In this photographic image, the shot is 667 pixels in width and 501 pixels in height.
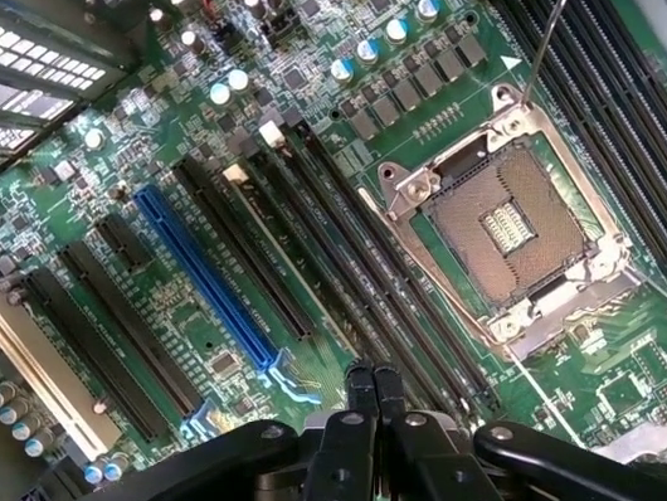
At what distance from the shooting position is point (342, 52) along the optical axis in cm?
19.9

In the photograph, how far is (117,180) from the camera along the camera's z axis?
209mm

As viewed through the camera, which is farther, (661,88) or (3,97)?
(661,88)

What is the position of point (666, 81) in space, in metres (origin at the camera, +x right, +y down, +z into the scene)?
(0.135, -0.069, 0.196)

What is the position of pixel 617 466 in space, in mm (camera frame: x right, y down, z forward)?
(52, 39, 91)

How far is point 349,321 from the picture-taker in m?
0.207

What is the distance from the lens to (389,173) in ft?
0.679

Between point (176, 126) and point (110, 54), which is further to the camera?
point (176, 126)

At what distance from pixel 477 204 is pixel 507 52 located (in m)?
0.063

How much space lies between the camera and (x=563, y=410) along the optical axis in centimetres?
21.9

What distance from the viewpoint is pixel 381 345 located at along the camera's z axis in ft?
0.706

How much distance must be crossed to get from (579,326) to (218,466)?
0.583 feet

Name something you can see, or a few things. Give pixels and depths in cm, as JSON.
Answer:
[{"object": "motherboard", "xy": [308, 91], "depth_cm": 20.1}, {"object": "open processor socket", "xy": [515, 219], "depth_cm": 20.6}]

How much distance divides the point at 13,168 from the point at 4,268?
0.044 meters

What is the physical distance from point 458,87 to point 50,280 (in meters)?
0.190

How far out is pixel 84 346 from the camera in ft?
0.691

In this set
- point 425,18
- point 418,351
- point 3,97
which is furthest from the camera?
point 418,351

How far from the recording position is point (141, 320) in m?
0.217
